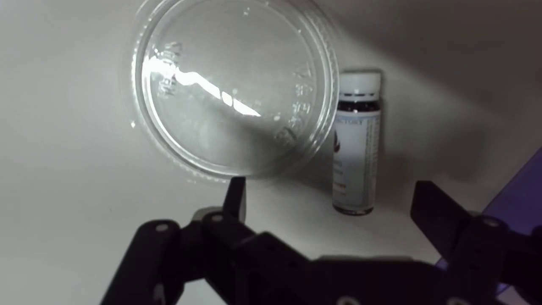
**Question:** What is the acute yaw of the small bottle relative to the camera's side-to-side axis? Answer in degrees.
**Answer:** 89°

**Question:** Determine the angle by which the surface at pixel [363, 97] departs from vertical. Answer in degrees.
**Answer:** 66°

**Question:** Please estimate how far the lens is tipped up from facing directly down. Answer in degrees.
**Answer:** 17°

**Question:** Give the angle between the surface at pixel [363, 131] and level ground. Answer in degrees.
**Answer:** 6°

